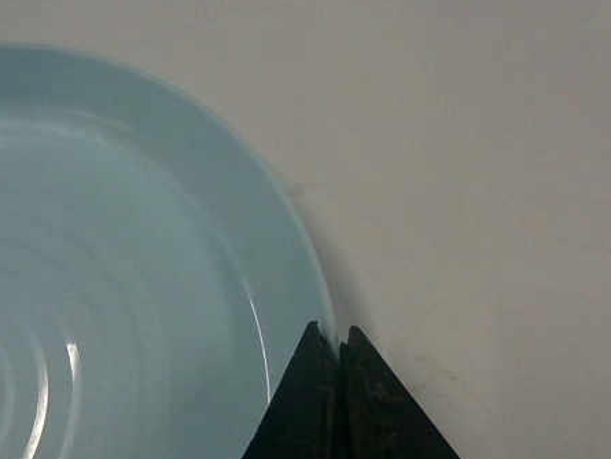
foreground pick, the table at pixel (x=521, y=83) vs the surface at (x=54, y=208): the surface at (x=54, y=208)
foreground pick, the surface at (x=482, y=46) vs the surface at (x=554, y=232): the surface at (x=554, y=232)
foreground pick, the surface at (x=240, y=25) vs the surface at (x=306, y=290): the surface at (x=306, y=290)
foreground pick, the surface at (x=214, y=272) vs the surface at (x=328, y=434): the surface at (x=328, y=434)
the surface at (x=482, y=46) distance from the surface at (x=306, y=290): 4.6 inches
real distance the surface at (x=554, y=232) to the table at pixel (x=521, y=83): 2.2 inches
